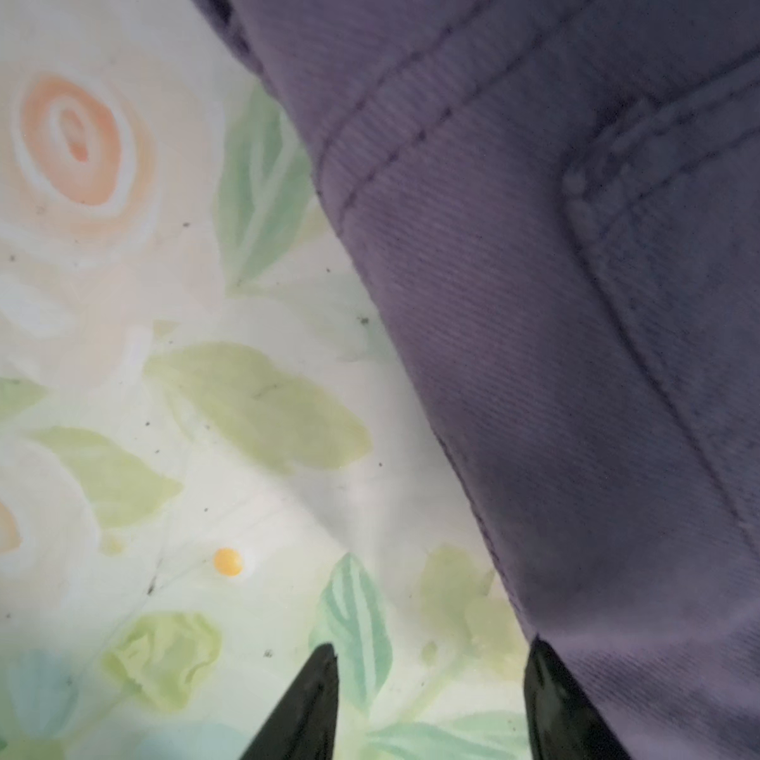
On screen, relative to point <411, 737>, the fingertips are higher.
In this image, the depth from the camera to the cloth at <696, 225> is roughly 8 centimetres.
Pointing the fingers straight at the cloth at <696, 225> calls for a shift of 5 centimetres right and 8 centimetres up.
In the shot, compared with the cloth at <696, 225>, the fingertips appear lower.
